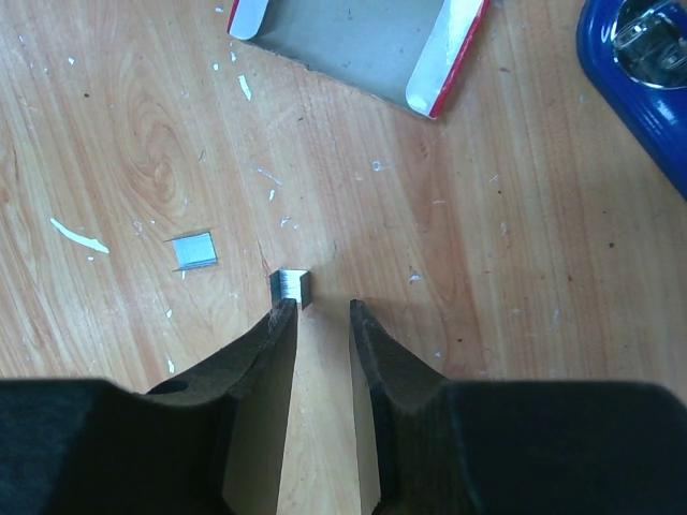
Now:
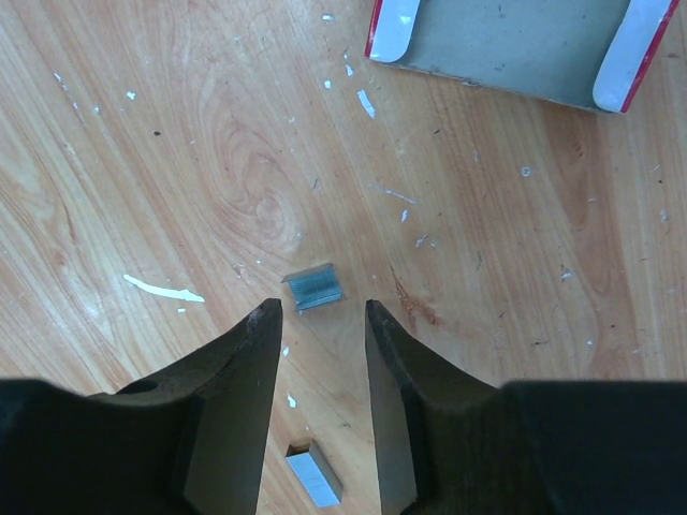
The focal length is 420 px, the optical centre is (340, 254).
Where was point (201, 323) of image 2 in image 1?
[104, 273]
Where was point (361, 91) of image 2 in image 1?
[241, 76]
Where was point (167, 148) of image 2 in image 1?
[93, 109]
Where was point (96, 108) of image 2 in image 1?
[45, 69]
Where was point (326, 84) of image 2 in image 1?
[215, 66]
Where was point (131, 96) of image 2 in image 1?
[71, 61]
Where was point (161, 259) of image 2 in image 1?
[79, 207]
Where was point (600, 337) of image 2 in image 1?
[448, 350]
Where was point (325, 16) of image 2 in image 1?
[217, 8]
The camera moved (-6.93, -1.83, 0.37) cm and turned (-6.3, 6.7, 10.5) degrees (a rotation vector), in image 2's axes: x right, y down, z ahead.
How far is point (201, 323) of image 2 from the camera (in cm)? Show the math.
Match in image 1: (104, 273)
Lens distortion: small
Without the rotation = (104, 273) rotated by (6.3, -6.7, -10.5) degrees = (40, 277)
Disparity in x = 40 − 201 = -161 px
Pixels from centre = 40 − 340 = -300 px
Depth = (focal length × move right − pixels from centre × move ahead) / disparity = (420 × (-6.93) − (-300) × 0.37) / (-161) = (-2910.6 − (-111)) / (-161) = -2799.6 / (-161) = 17.4 cm
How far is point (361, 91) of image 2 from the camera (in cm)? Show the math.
Match in image 1: (241, 76)
Lens distortion: small
Without the rotation = (241, 76) rotated by (6.3, -6.7, -10.5) degrees = (142, 38)
Disparity in x = 142 − 361 = -219 px
Pixels from centre = 142 − 340 = -198 px
Depth = (focal length × move right − pixels from centre × move ahead) / disparity = (420 × (-6.93) − (-198) × 0.37) / (-219) = (-2910.6 − (-73.26)) / (-219) = -2837.34 / (-219) = 13.0 cm
